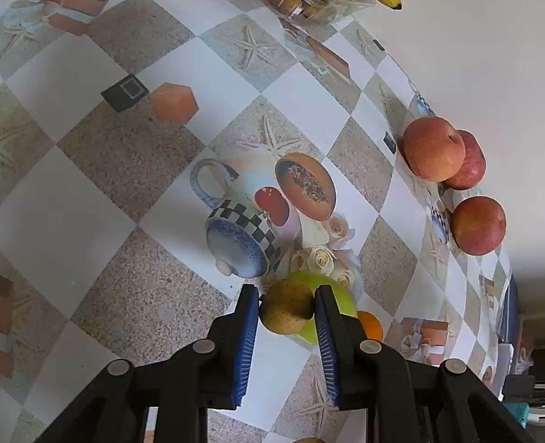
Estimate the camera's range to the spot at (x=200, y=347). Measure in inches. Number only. 2.9
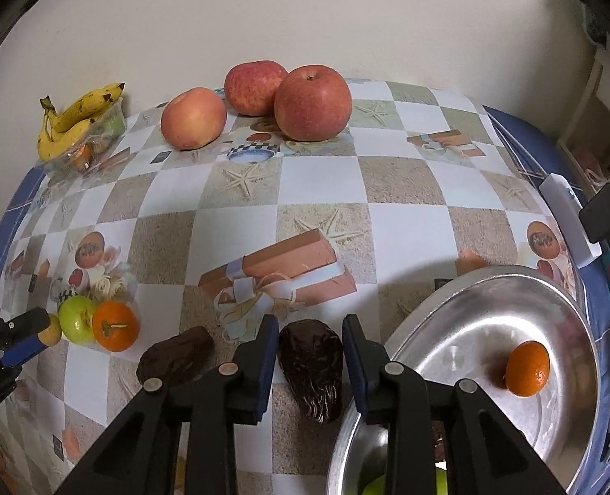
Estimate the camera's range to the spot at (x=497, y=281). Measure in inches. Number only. 4.8
